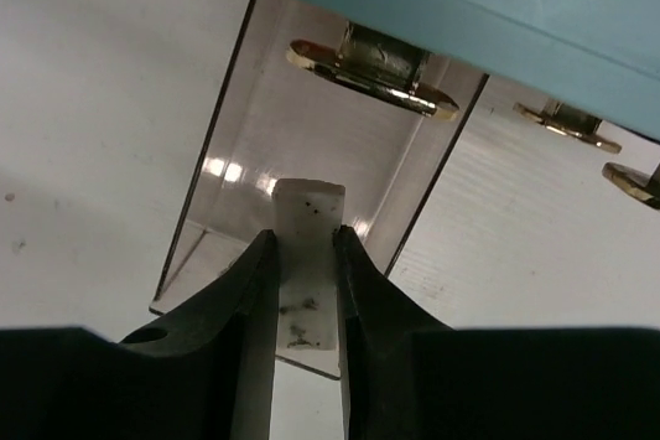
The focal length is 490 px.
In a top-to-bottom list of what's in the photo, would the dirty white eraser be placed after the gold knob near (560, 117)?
Yes

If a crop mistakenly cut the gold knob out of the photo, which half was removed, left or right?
Right

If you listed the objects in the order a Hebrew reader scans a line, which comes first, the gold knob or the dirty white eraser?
The gold knob

